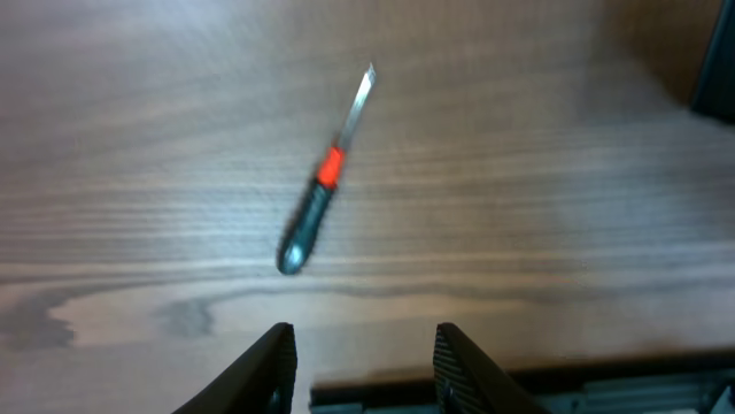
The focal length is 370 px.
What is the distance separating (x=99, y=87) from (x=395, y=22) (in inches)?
6.72

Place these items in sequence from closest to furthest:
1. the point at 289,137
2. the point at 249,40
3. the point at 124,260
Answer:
the point at 249,40
the point at 289,137
the point at 124,260

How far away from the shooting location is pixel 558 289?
0.294 metres

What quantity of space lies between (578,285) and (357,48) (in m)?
0.243

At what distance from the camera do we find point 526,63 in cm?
20.7

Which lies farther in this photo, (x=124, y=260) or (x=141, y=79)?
(x=124, y=260)

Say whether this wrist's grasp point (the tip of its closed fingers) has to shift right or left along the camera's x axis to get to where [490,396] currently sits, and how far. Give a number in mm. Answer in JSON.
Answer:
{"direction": "right", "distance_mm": 20}

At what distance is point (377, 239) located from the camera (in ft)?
0.874

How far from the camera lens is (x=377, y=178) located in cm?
24.2

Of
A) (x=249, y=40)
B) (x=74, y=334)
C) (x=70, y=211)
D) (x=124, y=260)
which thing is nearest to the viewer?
(x=249, y=40)

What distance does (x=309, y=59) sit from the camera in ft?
0.669

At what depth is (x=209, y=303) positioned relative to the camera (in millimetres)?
295

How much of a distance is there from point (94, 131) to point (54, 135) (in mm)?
25

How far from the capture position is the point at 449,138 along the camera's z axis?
22.9 centimetres

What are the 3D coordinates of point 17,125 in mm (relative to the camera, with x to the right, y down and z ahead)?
(-209, -49, 220)

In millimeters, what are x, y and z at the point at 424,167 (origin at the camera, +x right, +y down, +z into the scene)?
(36, -26, 239)

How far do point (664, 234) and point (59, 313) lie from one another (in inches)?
18.56

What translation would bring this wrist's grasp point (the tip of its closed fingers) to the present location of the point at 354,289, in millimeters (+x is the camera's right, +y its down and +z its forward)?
(-10, 29, 195)

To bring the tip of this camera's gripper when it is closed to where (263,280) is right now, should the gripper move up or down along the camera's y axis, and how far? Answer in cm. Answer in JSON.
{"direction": "down", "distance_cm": 2.1}

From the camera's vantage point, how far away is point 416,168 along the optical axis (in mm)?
239

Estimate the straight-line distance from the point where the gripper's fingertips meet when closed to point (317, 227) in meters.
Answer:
0.155

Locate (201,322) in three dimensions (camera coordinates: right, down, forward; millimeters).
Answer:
(-138, 95, 307)

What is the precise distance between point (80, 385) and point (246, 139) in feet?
1.019

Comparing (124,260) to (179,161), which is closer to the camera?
(179,161)

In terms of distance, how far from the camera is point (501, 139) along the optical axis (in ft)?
0.754

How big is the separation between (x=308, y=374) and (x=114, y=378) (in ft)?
0.594
